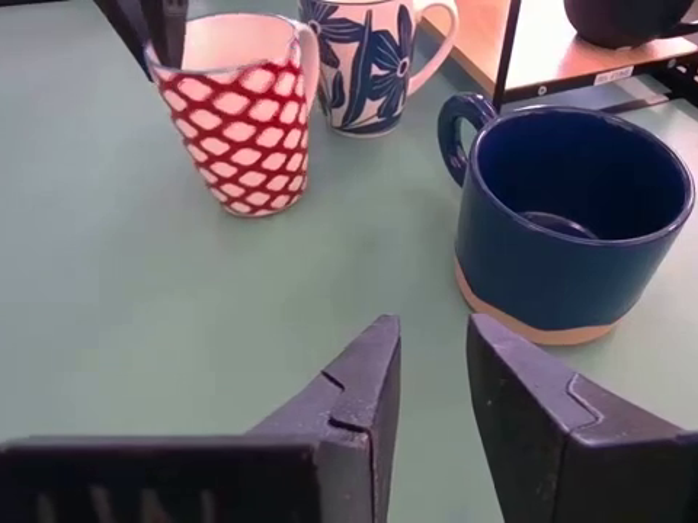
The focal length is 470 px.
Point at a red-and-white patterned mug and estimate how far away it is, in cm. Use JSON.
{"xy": [237, 93], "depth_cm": 24.4}
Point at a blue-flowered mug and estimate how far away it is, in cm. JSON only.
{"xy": [364, 28], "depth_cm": 30.2}
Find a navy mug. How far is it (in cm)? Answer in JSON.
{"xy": [578, 183], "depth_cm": 28.3}
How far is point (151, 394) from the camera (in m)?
0.23
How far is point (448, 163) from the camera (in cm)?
31.9
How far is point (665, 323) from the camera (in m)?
0.27
